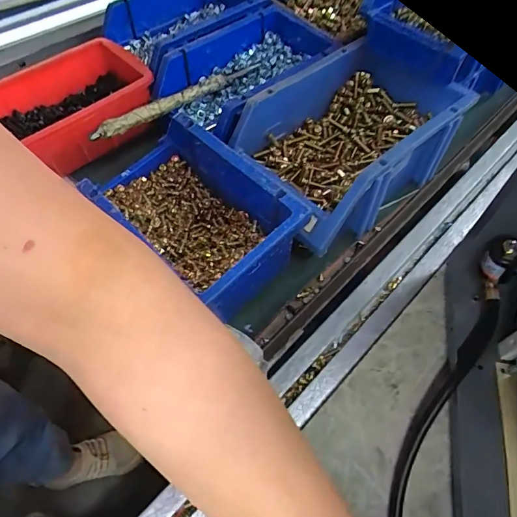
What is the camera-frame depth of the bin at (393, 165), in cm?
35.3
